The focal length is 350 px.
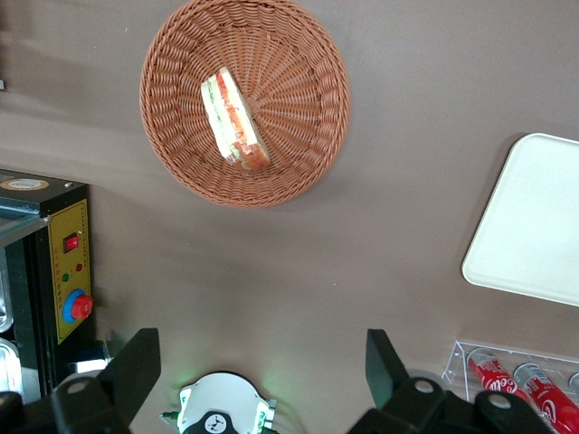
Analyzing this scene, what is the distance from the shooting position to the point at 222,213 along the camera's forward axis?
60.2 centimetres

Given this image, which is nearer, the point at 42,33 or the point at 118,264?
the point at 42,33

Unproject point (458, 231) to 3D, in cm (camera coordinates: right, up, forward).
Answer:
(28.1, -1.7, 59.0)

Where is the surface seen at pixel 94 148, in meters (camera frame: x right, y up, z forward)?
(-0.325, 0.120, 0.574)

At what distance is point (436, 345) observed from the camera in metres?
0.67

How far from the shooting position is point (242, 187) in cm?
55.4

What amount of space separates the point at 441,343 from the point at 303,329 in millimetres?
267

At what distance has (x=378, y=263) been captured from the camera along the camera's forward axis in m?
0.62

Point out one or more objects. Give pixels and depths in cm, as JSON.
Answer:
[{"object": "sandwich", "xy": [233, 121], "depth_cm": 44.8}, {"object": "basket", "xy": [302, 158], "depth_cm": 54.4}, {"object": "tray", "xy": [533, 227], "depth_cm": 57.9}]

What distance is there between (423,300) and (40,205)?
63.2 centimetres

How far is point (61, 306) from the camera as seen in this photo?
568mm

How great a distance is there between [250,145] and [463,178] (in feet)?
1.14

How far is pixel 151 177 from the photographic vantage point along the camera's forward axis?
58.6 centimetres

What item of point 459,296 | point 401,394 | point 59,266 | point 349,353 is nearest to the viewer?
point 401,394

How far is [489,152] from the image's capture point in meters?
0.54

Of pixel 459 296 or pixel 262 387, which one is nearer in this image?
pixel 459 296

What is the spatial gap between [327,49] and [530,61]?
0.970 feet

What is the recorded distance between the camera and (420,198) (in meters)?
0.57
